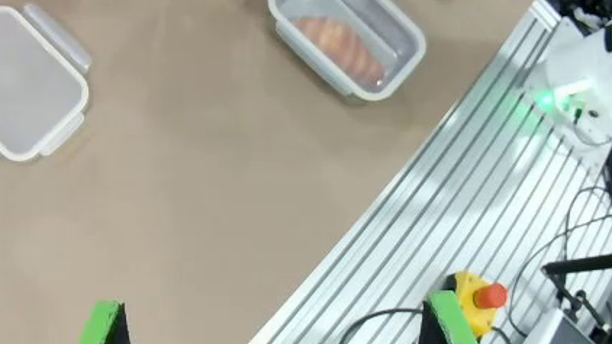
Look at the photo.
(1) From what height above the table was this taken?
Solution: 23.5 in
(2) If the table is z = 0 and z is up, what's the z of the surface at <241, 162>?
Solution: 0.0 in
